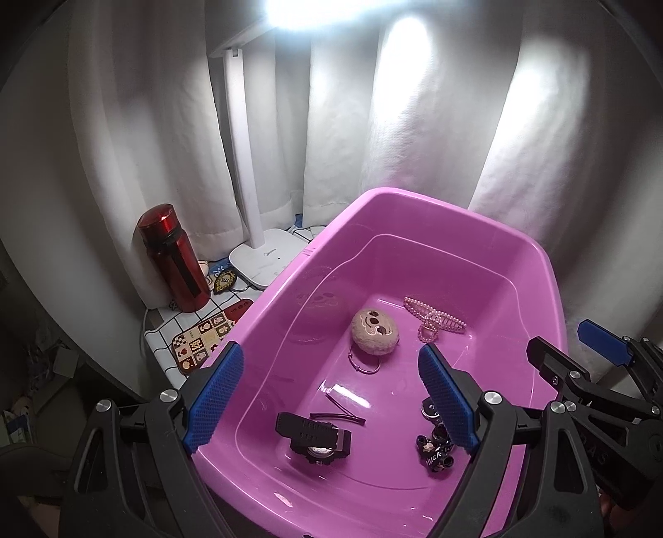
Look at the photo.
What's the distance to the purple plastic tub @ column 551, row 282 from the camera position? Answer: roughly 0.197 m
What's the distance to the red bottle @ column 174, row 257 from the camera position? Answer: roughly 0.326 m
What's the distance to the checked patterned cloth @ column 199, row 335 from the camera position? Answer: roughly 0.365 m
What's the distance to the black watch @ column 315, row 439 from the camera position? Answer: roughly 0.193 m
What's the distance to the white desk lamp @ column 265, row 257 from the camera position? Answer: roughly 0.478 m
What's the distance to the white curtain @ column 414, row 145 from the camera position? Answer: roughly 0.275 m
